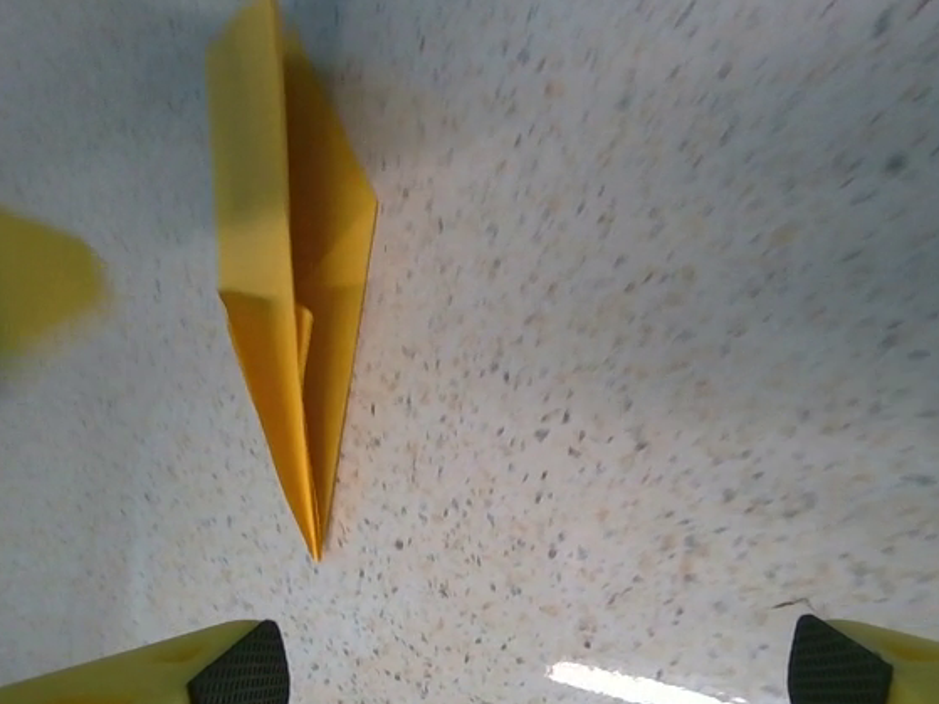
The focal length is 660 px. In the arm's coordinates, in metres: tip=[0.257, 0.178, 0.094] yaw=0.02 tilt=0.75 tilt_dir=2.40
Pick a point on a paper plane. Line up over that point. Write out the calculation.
Paper plane: at (289, 320)
Going straight down, the gripper lands at: (731, 556)
Offset right in the picture: about -0.147 m
Offset up in the picture: about 0.071 m
Picture right, in the arm's axes = (cos(yaw), sin(yaw)) = (cos(0.02), sin(0.02)) = (1.000, 0.020)
Picture up, in the arm's axes = (-sin(yaw), cos(yaw)) = (-0.020, 1.000)
Move = offset right * picture right + offset up * picture up = -0.147 * (1.000, 0.020) + 0.071 * (-0.020, 1.000) = (-0.148, 0.068) m
Target = tip + move = (0.257, 0.178) + (-0.148, 0.068) = (0.109, 0.246) m
Distance to move = sqrt((-0.148)^2 + 0.068^2) = 0.163 m
Lined up to begin with (within 0.02 m)? 0.163 >= 0.02, so no
